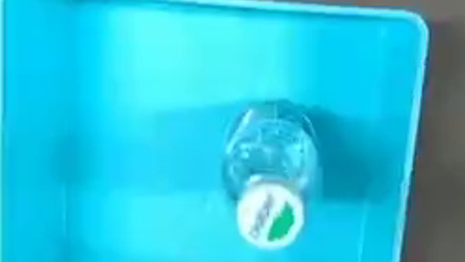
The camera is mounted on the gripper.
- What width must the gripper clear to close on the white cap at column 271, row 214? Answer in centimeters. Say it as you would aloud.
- Three centimetres.
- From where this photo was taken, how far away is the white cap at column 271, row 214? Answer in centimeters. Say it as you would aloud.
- Thirty-five centimetres.
